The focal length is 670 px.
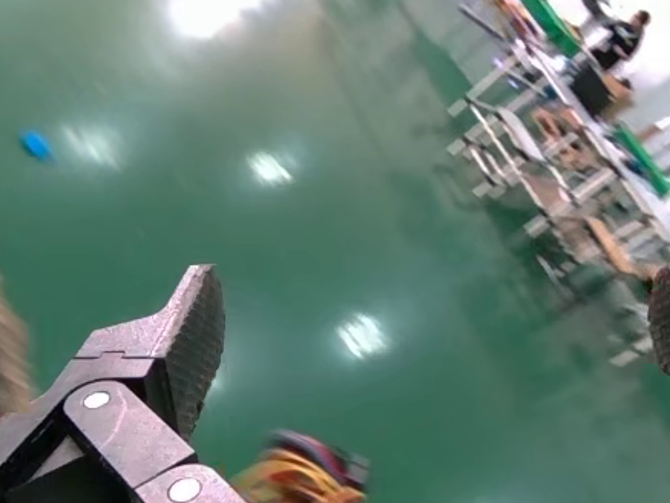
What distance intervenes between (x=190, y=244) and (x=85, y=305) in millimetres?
426

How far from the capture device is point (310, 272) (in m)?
2.301

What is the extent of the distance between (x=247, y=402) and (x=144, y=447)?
5.722ft

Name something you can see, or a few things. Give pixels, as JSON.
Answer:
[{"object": "blurred wires", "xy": [310, 485]}]

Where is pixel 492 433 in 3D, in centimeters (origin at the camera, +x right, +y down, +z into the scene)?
(61.4, 70.5, 255.4)

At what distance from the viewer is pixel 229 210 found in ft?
7.134

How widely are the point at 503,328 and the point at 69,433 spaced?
3.164m

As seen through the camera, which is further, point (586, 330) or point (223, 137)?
point (586, 330)

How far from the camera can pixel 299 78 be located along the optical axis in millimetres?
3070

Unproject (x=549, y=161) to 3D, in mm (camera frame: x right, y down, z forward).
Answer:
(1366, -570, 4150)

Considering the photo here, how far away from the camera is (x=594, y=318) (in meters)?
4.189

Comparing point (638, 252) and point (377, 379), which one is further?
point (638, 252)

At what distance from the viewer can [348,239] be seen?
2594mm

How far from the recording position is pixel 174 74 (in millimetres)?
2375

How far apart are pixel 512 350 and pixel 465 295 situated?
1.140 feet

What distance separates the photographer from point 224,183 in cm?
223.9

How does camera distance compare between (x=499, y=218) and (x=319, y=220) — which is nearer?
(x=319, y=220)

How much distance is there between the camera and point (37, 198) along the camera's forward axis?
167.2 centimetres
